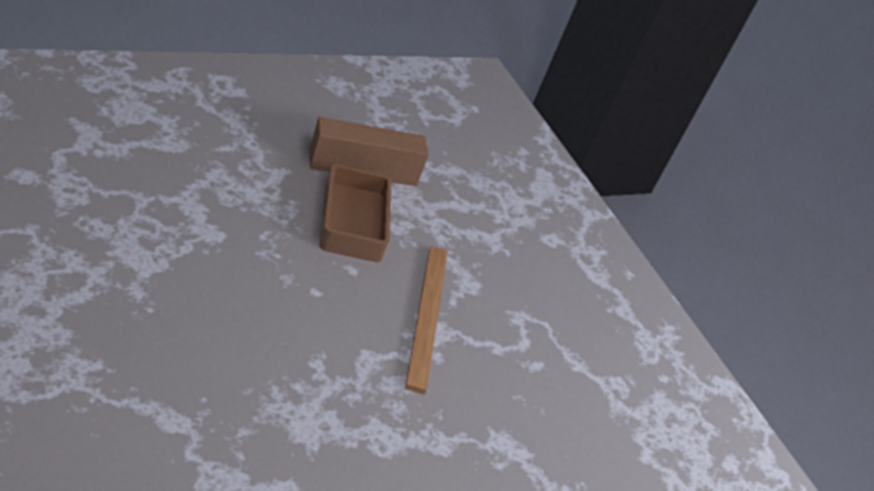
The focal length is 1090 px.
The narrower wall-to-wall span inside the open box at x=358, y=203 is 47mm.
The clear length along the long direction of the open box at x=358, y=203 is 84mm.
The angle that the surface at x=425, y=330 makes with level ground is 1 deg.
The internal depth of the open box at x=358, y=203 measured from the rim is 18mm.
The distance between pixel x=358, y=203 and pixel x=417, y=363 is 184mm.
